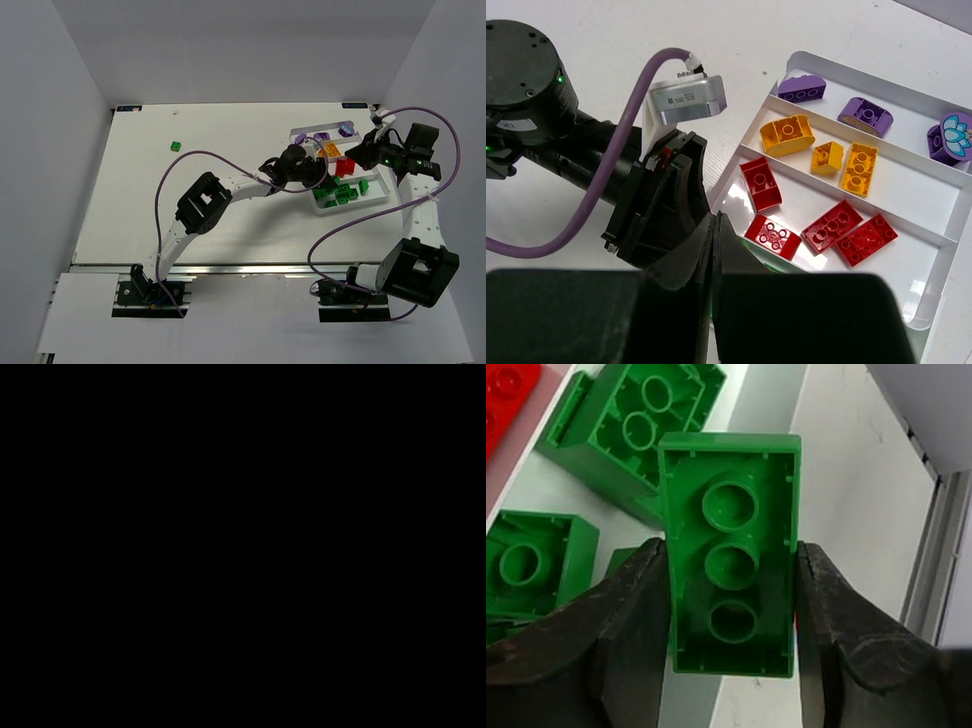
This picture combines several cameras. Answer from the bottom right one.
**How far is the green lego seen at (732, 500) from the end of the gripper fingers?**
0.020 metres

